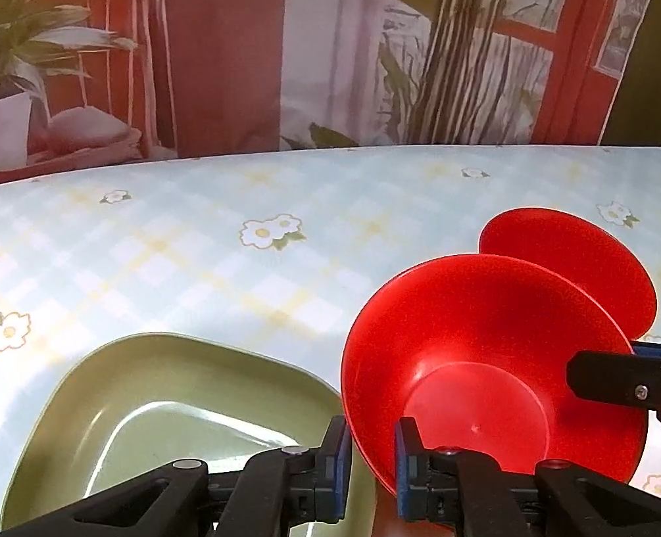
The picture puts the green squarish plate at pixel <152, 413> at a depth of 22.1 cm.
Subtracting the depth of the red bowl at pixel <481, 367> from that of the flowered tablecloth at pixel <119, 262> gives 11.5 cm.
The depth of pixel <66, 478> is 18.5 cm.
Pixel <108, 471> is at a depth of 20.0 cm.
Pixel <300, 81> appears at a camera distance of 47.2 cm.
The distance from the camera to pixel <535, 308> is 19.1 cm.
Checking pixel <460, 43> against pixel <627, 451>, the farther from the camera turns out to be pixel <460, 43>.
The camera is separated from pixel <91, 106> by 44.2 cm.
